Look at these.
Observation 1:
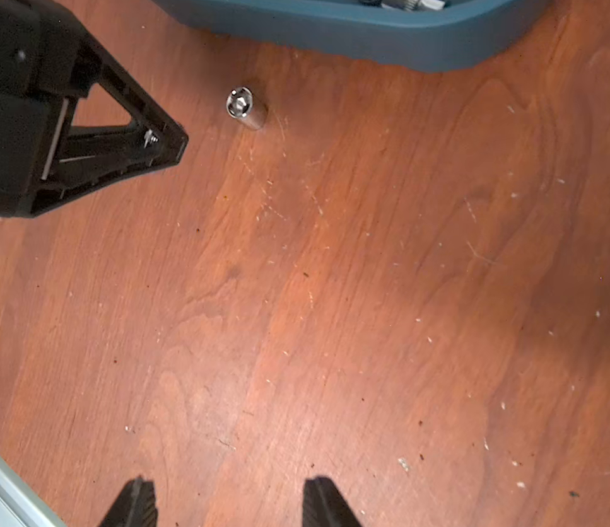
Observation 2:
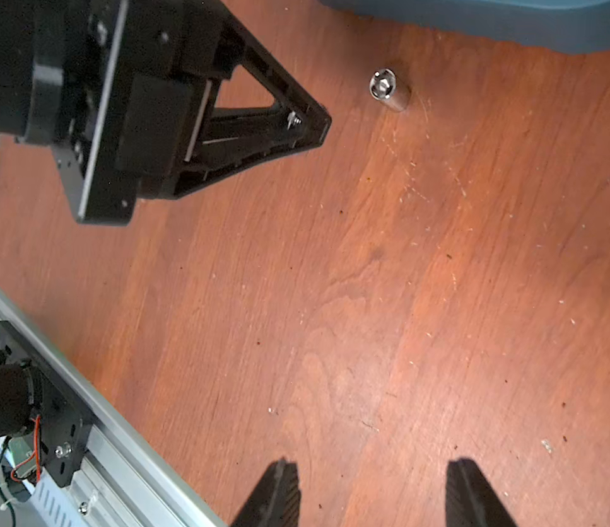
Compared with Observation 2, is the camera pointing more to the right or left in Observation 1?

Right.

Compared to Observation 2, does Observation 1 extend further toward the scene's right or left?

Right.

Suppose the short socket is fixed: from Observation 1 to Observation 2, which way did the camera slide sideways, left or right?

Left.

